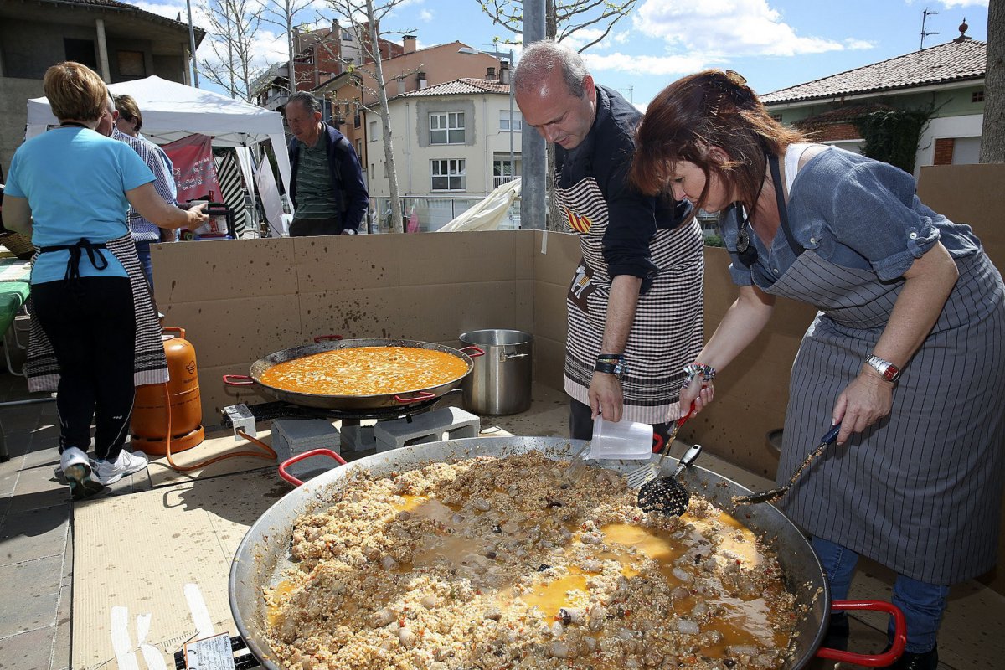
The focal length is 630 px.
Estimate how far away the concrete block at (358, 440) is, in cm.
385.2
